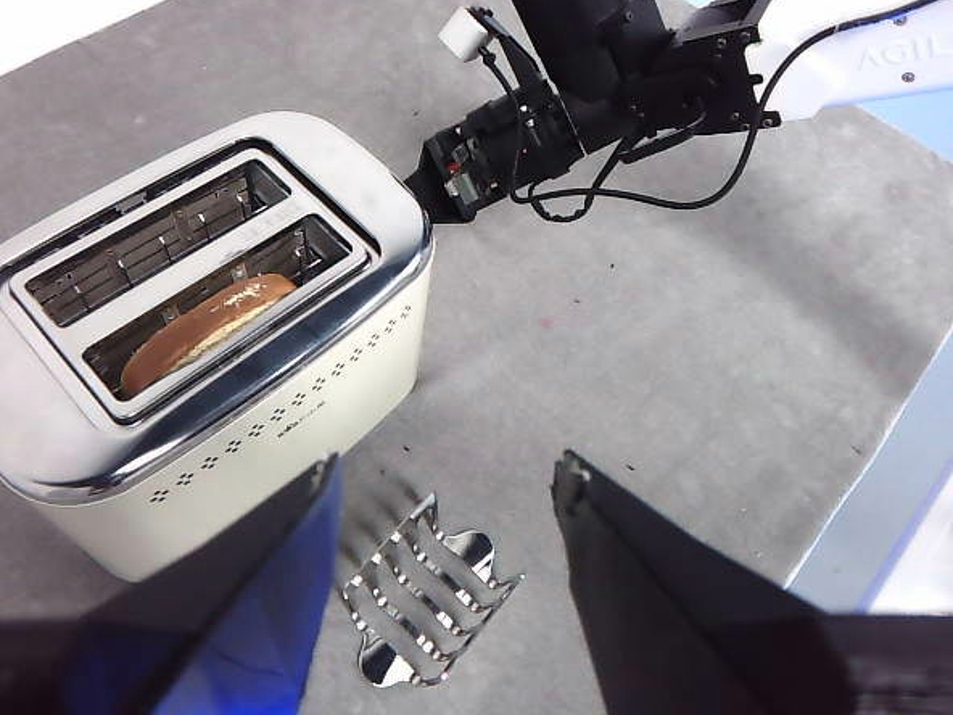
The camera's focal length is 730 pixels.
wrist-cam gripper alignment to the rack at x=420, y=596:
1.9 cm to the left; 26.0 cm down
the rack at x=420, y=596 forward separation from fingertips along the gripper's pointing direction:
27.3 cm
